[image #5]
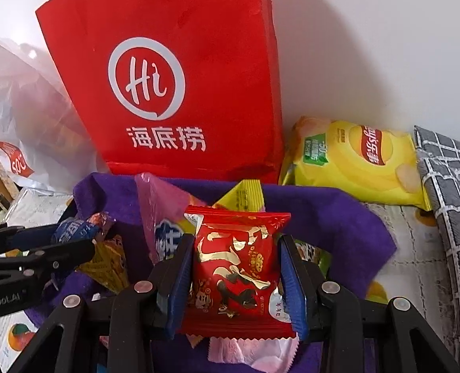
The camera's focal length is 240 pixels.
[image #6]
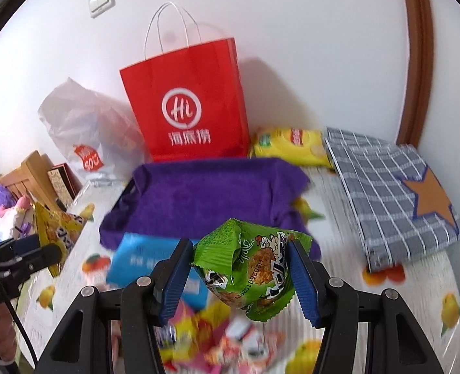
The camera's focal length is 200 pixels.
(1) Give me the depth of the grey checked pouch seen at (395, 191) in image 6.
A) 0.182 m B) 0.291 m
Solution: B)
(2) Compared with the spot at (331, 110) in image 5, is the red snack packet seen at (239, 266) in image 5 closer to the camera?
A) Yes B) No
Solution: A)
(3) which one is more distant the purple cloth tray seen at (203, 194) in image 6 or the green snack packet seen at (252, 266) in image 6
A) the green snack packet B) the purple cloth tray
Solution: B)
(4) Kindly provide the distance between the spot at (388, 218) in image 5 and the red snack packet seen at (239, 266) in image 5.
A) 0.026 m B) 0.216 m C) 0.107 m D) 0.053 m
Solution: B)
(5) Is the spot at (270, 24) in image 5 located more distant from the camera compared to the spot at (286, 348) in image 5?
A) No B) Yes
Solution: B)
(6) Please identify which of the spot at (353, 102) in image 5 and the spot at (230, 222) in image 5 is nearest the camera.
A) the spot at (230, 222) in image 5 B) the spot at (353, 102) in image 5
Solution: A)
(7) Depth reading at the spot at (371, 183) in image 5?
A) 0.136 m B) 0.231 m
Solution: B)
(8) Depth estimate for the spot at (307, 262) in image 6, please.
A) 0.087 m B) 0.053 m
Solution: A)
